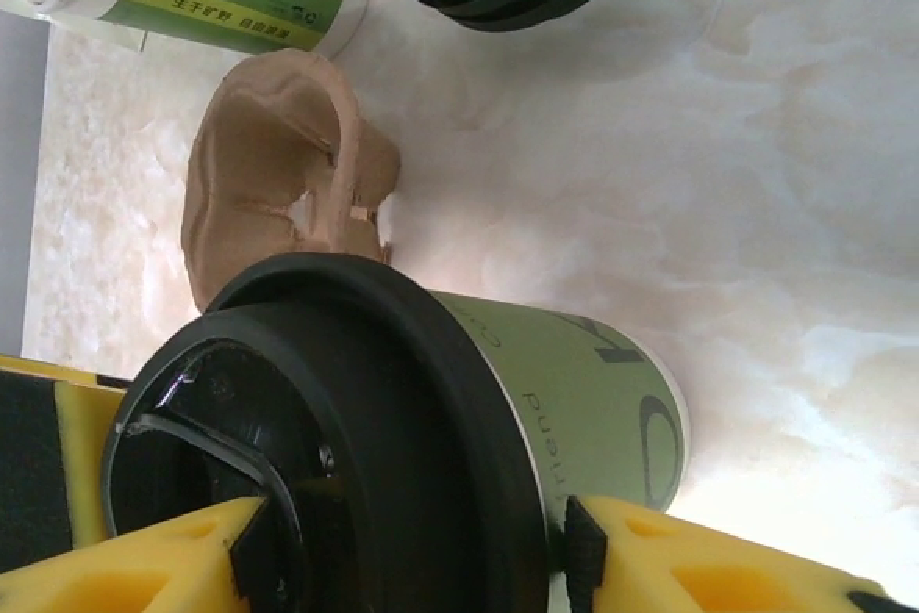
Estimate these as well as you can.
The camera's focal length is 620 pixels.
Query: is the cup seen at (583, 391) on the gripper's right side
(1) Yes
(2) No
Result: 1
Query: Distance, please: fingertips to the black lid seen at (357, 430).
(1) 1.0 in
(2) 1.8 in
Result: 1
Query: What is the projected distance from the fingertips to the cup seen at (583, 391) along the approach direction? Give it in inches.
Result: 0.9 in
